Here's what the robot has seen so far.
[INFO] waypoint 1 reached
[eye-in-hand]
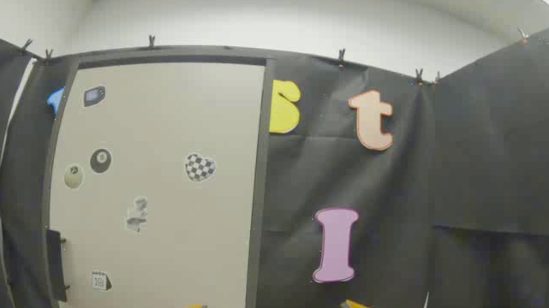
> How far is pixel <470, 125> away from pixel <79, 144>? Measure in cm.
about 118.5 cm
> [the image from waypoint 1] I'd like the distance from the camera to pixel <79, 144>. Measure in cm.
about 39.6 cm
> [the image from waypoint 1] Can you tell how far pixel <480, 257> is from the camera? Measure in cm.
about 69.3 cm
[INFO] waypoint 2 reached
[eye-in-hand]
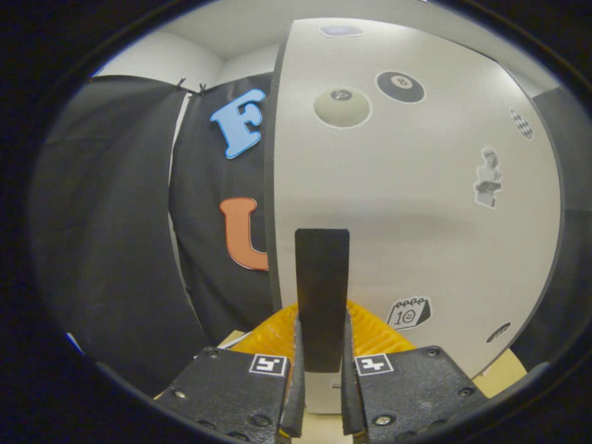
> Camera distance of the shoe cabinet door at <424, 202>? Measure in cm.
about 14.5 cm
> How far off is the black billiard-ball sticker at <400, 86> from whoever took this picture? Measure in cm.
about 13.3 cm
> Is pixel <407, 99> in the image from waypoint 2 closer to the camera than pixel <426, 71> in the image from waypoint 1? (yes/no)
yes
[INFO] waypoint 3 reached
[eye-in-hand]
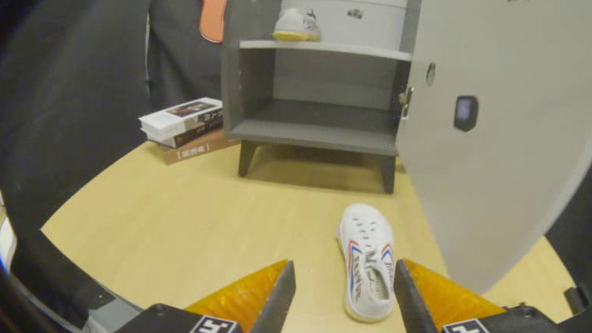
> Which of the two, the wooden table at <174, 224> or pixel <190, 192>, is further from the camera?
pixel <190, 192>
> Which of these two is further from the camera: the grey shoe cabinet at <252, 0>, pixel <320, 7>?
pixel <320, 7>
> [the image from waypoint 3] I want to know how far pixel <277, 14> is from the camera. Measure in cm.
about 57.5 cm
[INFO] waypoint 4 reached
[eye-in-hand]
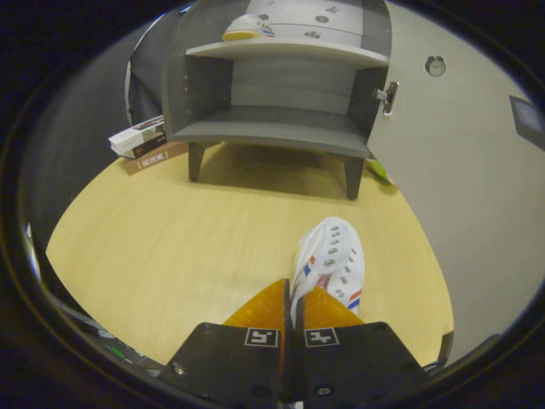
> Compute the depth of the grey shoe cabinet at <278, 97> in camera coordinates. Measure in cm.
about 47.1 cm
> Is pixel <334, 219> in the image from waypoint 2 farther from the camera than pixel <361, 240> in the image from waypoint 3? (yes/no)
no
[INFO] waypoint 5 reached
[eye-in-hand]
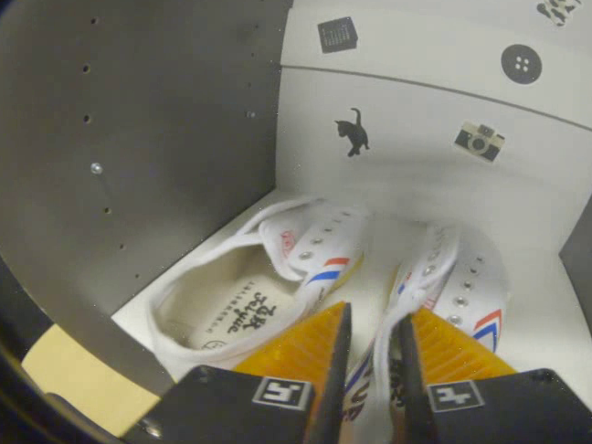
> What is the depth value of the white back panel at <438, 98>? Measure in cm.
about 21.4 cm
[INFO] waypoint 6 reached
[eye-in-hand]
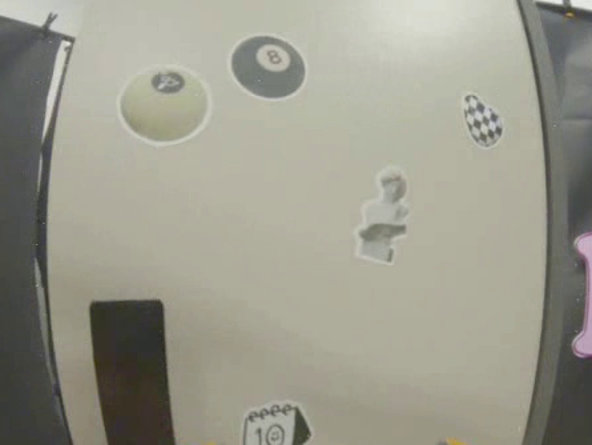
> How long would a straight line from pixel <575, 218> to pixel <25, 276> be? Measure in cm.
about 130.4 cm
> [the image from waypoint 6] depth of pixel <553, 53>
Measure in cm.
about 83.1 cm
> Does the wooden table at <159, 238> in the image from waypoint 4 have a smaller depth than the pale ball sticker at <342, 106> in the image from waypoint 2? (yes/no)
no
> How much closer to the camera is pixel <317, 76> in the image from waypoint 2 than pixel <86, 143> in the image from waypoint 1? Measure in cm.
24.5 cm
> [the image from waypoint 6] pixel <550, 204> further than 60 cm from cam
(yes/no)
no
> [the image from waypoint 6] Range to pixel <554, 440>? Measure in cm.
about 74.9 cm
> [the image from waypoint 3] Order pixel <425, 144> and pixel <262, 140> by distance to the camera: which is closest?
pixel <425, 144>
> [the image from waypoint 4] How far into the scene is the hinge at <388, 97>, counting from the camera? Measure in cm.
about 17.5 cm
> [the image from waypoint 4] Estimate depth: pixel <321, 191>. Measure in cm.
about 36.7 cm
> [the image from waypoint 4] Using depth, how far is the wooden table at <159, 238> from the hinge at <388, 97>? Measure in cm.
about 42.8 cm
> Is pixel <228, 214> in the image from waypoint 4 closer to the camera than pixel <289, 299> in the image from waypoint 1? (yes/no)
yes
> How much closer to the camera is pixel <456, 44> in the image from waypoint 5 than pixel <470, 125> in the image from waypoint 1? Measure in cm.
67.7 cm
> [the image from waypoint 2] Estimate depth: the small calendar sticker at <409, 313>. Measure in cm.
about 15.8 cm
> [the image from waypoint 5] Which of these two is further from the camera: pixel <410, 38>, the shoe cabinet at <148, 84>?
pixel <410, 38>
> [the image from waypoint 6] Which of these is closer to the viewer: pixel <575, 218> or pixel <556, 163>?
pixel <556, 163>
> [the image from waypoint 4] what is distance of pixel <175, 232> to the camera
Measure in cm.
about 26.6 cm
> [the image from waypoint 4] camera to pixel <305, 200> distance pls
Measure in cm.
about 34.1 cm
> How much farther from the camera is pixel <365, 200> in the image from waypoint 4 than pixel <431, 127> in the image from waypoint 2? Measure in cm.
21.8 cm
